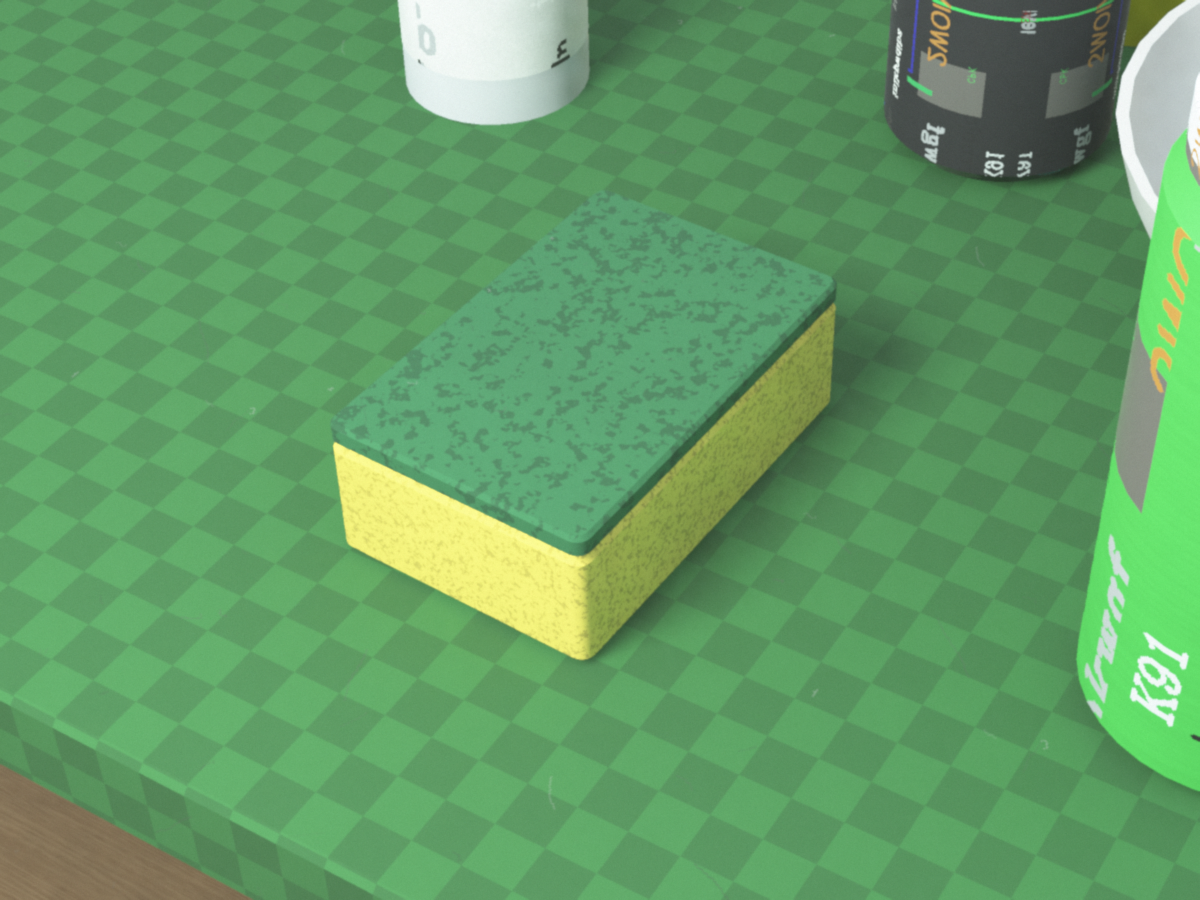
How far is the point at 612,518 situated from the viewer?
46.0 cm

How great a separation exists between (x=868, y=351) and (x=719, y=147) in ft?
0.324

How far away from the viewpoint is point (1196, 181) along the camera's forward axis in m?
0.374

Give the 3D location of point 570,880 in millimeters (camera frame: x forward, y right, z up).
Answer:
(437, -6, -86)

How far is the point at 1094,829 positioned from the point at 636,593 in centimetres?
11.1

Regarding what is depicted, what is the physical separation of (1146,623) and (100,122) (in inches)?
14.11

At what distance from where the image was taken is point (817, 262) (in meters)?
0.585

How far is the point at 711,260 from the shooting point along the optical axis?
1.716 feet

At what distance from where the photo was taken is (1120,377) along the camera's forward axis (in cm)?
54.7

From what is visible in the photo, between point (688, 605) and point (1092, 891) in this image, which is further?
point (688, 605)

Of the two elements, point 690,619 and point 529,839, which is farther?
point 690,619

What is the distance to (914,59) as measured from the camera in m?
0.595

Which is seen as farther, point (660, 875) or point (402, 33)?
point (402, 33)

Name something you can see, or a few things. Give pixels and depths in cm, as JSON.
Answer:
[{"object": "sponge", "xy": [586, 419], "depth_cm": 48.1}]

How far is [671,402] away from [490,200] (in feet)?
0.478

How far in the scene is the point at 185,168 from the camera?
2.050ft

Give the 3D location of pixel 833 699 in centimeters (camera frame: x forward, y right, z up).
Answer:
(47.1, 5.0, -5.4)

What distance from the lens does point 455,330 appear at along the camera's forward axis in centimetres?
50.6
